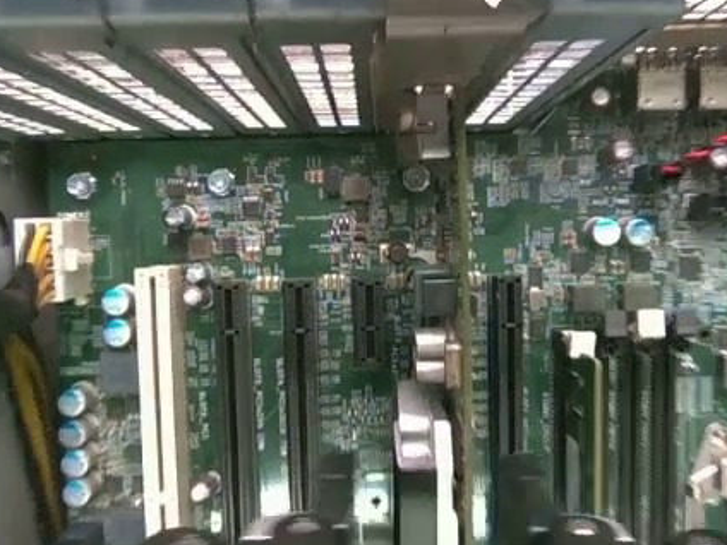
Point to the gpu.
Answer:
(424, 415)

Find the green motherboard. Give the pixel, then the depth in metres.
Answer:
(268, 228), 0.204 metres

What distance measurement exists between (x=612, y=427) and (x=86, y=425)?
0.158 m

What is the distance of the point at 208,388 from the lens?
20.4cm

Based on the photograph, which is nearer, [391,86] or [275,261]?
[391,86]

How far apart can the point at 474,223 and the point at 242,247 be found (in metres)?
0.070

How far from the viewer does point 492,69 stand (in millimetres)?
123

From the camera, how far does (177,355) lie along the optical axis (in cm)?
19.9

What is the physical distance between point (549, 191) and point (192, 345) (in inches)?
4.58

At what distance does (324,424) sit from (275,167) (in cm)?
7.9

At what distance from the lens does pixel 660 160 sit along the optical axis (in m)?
0.199

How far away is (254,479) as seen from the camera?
206 mm

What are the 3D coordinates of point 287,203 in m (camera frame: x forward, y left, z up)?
(0.203, 0.023, 0.021)

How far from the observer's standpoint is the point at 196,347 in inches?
8.00

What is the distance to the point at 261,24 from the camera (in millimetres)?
98

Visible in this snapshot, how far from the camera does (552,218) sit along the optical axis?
0.202m

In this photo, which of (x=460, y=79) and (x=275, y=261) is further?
(x=275, y=261)

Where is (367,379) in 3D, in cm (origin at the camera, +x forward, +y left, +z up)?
(20.5, -0.1, -3.2)
